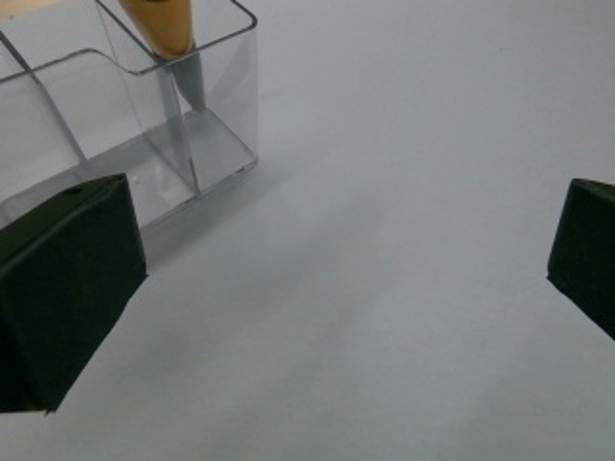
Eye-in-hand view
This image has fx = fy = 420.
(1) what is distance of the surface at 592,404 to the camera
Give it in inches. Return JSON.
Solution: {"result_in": 7.3}
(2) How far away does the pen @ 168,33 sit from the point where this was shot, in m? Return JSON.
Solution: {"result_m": 0.142}
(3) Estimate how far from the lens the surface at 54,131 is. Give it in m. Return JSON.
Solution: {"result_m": 0.141}
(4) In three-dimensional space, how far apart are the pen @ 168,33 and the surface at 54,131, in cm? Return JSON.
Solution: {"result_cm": 5.0}
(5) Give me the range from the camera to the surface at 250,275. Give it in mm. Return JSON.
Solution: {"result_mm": 206}
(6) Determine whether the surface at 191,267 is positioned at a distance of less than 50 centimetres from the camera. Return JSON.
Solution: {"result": true}
